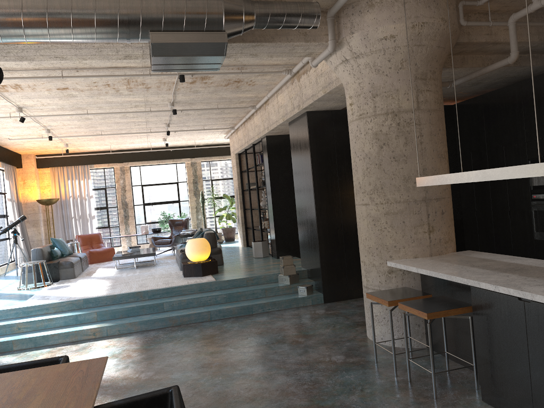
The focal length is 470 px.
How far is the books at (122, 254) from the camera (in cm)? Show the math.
Edges: (115, 254), (132, 254)
Physical size ~ 39.1 cm
Apparent size = 132 - 115 = 17 px
Distance = focal length * physical size / apparent size = 470 * 39.1 / 17 = 1081.0 cm
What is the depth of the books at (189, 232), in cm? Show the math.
Edges: (179, 233), (195, 233)
Physical size ~ 38.1 cm
Apparent size = 195 - 179 = 16 px
Distance = focal length * physical size / apparent size = 470 * 38.1 / 16 = 1119.2 cm
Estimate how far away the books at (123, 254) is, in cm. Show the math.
Edges: (115, 254), (133, 253)
Physical size ~ 39.9 cm
Apparent size = sqrt((133 - 115)**2 + (254 - 253)**2) = 18 px
Distance = focal length * physical size / apparent size = 470 * 39.9 / 18 = 1041.8 cm
